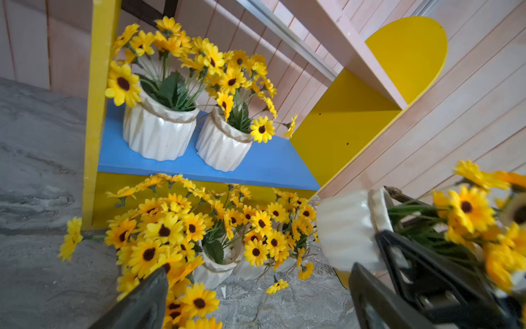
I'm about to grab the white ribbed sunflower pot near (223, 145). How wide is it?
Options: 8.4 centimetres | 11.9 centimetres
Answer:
8.4 centimetres
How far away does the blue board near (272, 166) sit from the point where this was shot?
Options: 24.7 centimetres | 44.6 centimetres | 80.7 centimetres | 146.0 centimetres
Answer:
44.6 centimetres
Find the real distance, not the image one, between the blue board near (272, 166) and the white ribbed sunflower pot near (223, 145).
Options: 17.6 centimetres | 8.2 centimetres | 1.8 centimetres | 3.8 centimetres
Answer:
17.6 centimetres
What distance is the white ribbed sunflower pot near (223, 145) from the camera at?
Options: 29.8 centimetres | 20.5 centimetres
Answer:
29.8 centimetres
